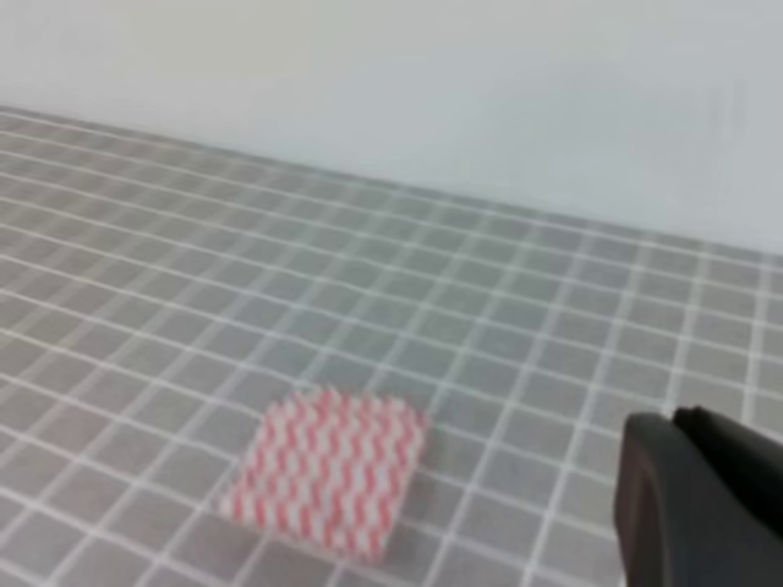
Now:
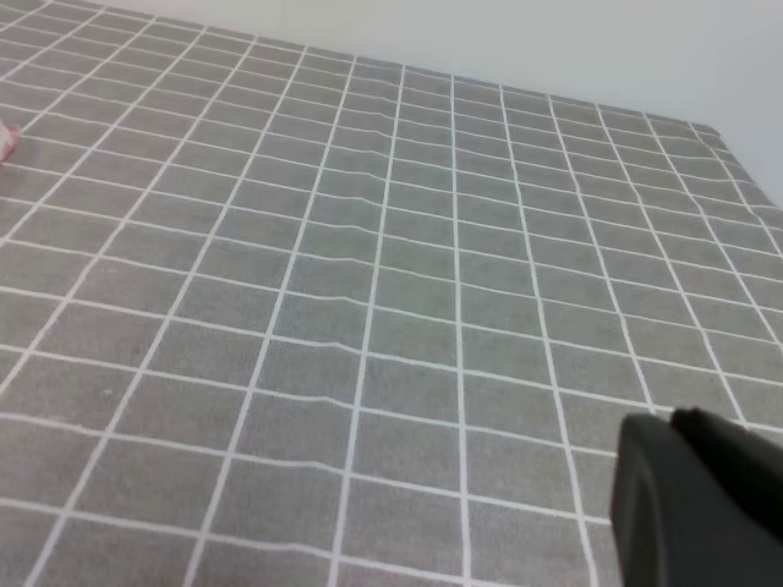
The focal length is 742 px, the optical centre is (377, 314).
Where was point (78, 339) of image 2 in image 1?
out of view
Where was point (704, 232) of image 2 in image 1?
out of view
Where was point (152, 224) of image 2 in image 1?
out of view
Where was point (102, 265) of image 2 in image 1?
out of view
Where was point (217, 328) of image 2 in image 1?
out of view
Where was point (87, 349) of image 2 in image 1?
out of view
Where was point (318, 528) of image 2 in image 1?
out of view
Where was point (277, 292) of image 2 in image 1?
out of view
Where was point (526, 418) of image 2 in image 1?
out of view
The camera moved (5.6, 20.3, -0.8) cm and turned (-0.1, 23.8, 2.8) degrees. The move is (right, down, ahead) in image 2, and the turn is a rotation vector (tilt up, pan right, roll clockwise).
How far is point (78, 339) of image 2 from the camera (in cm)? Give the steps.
Same point in image 1: out of view, so can't triangulate
Estimated depth ≈ 26.8 cm
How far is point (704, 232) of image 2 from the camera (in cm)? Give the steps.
Same point in image 1: out of view, so can't triangulate
Estimated depth ≈ 43.8 cm
